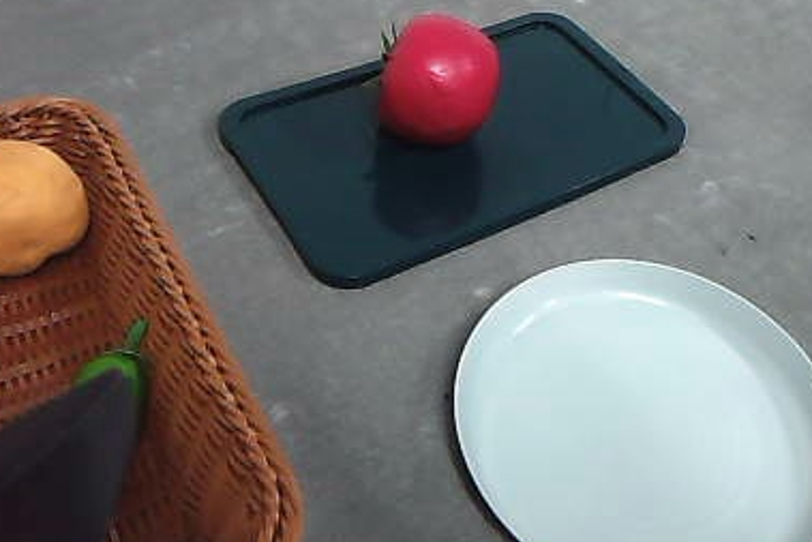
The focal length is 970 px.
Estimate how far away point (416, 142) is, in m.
0.60
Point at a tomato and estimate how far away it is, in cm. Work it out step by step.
Location: (442, 78)
Opposite edges: (434, 141), (446, 15)
Apparent span = sqrt((446 - 434)**2 + (141 - 15)**2) = 127 px
True span ~ 7.7 cm
Distance = focal length * true span / apparent span = 970 * 7.7 / 127 = 58.8 cm
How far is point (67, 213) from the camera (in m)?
0.47
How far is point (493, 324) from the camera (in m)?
0.50
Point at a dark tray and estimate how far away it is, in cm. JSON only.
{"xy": [536, 142], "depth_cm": 62.0}
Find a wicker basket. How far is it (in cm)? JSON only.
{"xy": [206, 457], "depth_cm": 39.5}
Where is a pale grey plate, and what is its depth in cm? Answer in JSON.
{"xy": [652, 433], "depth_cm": 47.0}
